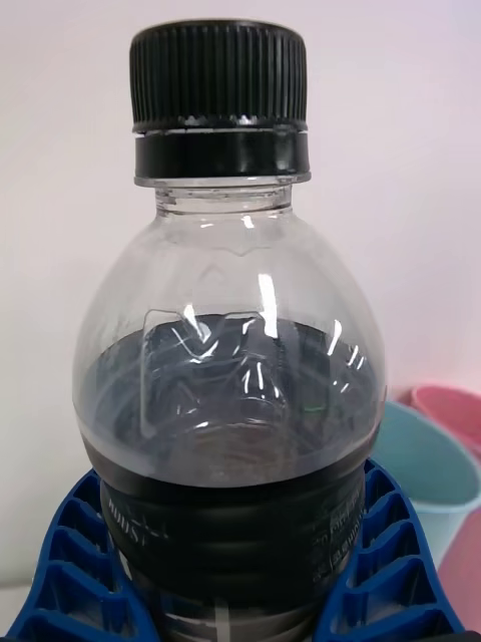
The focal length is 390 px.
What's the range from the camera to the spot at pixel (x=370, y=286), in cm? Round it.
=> Roughly 38 cm from the viewpoint.
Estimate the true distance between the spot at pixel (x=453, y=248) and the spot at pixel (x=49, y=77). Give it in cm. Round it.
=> It comes to 38 cm.
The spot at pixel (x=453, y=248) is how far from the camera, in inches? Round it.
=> Looks like 16 in.
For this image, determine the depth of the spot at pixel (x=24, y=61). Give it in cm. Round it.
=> Close to 24 cm.
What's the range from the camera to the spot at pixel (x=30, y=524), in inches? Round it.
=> The depth is 14 in.
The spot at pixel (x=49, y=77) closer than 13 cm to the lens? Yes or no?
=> no
